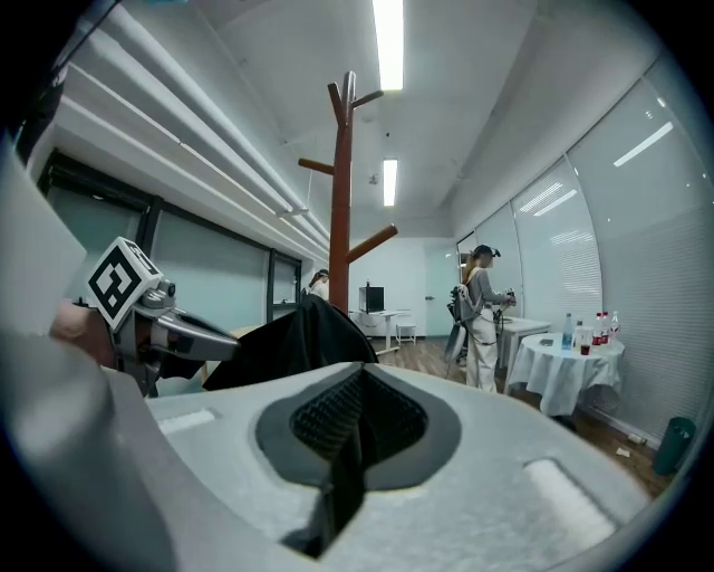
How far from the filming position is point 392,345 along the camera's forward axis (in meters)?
3.669

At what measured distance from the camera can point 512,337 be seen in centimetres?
127.5

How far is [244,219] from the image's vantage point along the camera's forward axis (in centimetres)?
158.4

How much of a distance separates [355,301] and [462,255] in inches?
118.21

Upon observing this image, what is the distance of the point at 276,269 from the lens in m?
2.723

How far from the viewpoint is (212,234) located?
1514 millimetres

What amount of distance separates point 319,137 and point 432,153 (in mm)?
1946

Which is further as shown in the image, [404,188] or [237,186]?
[404,188]

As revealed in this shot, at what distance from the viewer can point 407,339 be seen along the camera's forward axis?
4022 millimetres

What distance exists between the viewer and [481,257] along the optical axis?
1.588 m

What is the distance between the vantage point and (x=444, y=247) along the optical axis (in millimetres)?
4103

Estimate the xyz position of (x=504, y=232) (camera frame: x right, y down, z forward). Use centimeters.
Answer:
(230.9, -80.3, 212.8)

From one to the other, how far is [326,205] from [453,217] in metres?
3.318

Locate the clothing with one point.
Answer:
[291,341]

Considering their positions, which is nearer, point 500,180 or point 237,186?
point 237,186

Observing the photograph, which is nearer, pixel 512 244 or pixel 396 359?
pixel 512 244

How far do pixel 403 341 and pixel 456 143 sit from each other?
14.013ft

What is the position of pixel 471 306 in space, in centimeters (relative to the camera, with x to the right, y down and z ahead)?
(115.9, 23.9, 155.0)
